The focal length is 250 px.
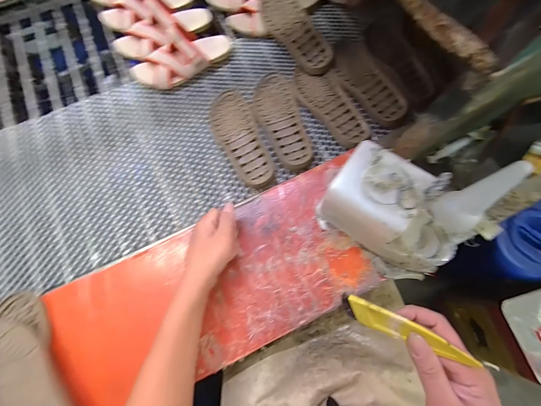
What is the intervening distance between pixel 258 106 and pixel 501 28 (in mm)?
410

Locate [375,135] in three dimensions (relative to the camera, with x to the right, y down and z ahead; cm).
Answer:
(23.6, -15.2, 55.1)

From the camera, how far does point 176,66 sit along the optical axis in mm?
560

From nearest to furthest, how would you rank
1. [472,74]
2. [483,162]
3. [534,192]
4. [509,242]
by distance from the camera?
[472,74] → [483,162] → [534,192] → [509,242]

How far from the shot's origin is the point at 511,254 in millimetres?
797

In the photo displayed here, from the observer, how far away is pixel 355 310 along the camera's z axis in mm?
286

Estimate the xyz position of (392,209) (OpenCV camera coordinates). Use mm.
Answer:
(160, 9, 324)

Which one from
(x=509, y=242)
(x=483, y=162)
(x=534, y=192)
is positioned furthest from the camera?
(x=509, y=242)

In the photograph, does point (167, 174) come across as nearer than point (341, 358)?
No

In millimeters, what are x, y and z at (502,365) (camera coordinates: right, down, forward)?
(775, 543, 818)

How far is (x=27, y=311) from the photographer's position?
41.2 centimetres

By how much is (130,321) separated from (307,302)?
0.303 meters

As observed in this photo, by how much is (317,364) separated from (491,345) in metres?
0.840

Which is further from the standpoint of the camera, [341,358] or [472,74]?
[341,358]

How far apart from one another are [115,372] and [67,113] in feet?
1.894

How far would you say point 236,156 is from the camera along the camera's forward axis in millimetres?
522

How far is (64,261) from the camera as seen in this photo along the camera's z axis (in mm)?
488

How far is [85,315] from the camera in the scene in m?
0.410

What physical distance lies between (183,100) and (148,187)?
0.228m

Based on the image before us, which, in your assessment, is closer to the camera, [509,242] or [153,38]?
[153,38]

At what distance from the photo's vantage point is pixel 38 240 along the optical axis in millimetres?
501

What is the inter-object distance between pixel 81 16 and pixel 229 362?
3.159ft

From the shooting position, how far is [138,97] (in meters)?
0.599
